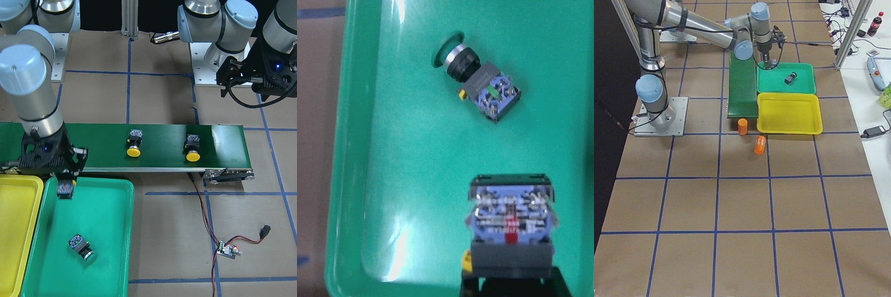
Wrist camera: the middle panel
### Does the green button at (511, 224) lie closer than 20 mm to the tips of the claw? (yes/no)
No.

